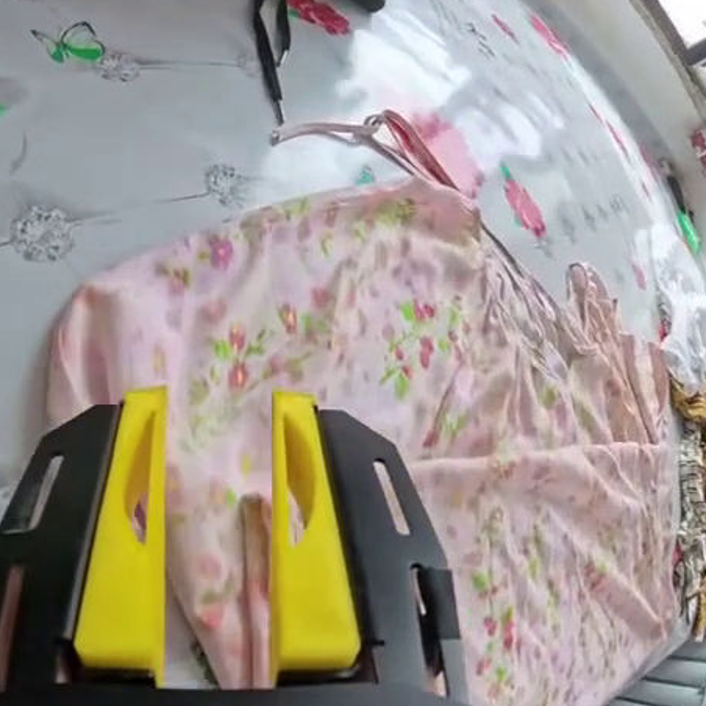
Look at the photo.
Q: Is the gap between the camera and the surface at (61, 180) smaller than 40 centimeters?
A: Yes.
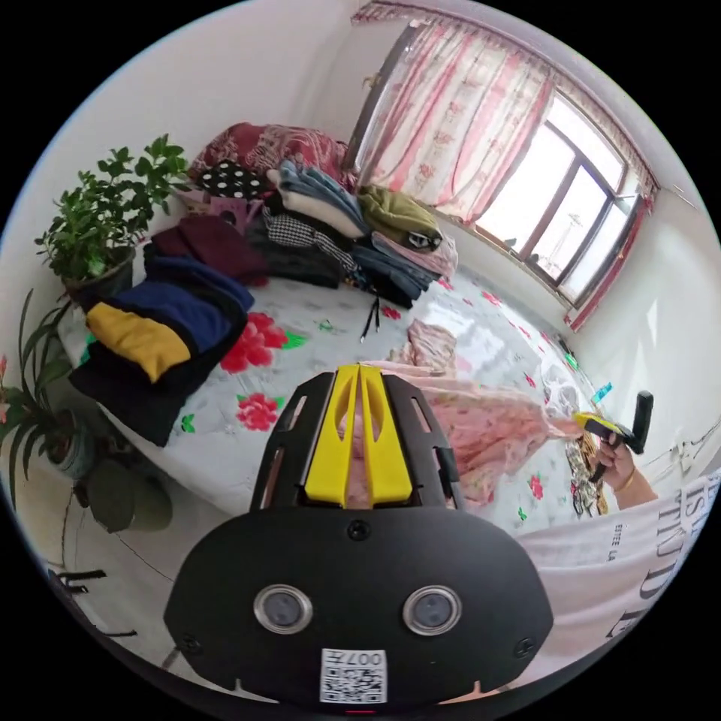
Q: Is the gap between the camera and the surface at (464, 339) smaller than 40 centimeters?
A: No.
